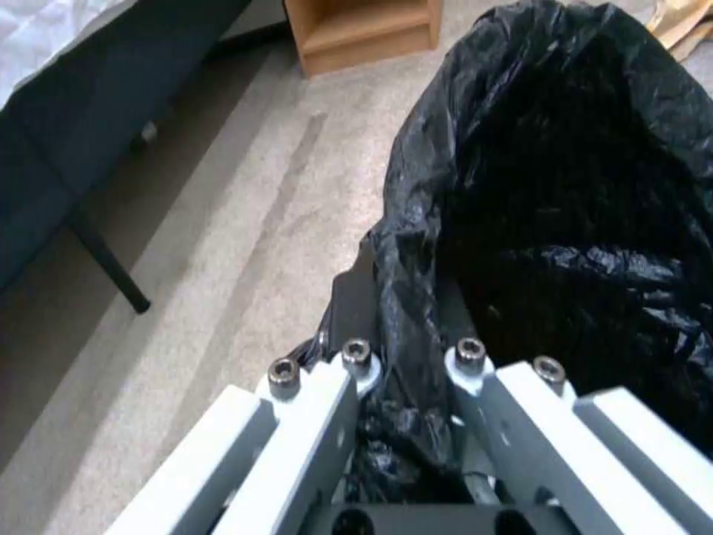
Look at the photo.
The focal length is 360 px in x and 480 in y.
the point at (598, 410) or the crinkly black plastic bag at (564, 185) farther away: crinkly black plastic bag at (564, 185)
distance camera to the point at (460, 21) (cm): 102
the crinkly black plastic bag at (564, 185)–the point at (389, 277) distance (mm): 121
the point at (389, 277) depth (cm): 11
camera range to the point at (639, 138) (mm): 157
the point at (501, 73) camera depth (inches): 5
